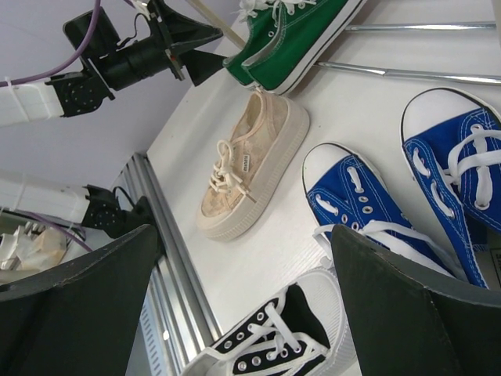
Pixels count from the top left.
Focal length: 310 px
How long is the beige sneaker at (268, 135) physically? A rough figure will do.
Approx. 0.24 m
